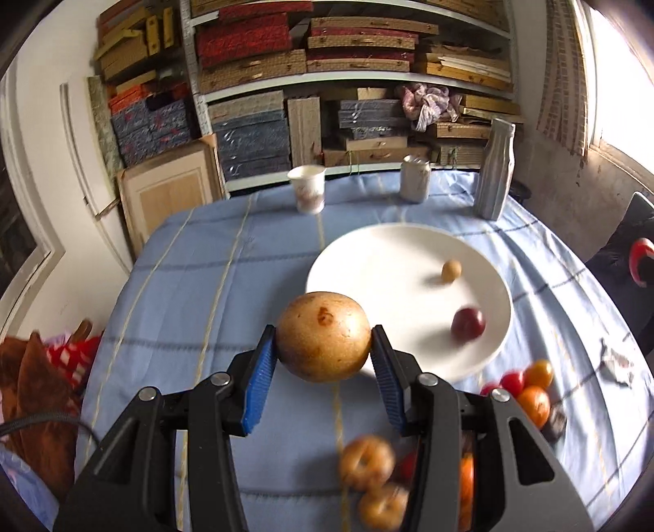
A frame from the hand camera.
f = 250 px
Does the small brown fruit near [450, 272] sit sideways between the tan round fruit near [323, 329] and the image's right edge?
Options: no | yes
yes
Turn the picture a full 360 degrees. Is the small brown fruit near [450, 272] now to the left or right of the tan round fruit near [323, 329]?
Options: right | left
right
